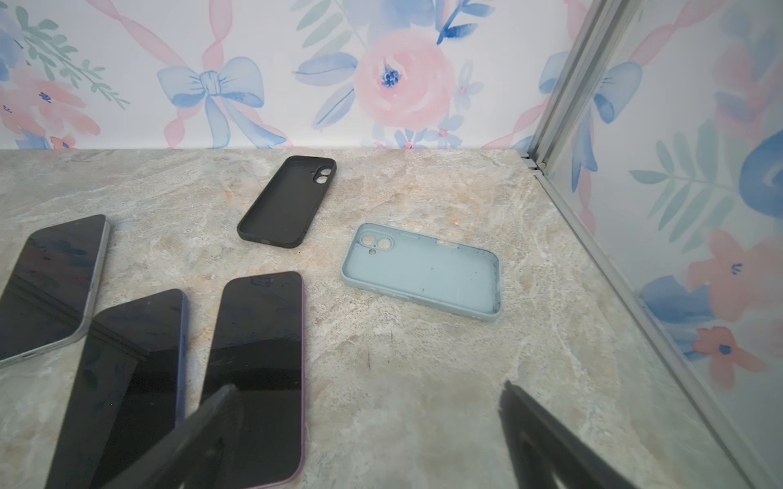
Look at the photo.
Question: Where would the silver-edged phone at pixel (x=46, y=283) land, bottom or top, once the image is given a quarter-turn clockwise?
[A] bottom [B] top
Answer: [B]

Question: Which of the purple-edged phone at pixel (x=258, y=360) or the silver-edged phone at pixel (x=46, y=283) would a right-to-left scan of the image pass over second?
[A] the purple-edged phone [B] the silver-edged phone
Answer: [B]

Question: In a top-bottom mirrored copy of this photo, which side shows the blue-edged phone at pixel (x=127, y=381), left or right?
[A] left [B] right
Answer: [A]

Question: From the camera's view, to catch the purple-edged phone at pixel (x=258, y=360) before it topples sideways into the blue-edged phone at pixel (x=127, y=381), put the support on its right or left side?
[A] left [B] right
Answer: [A]

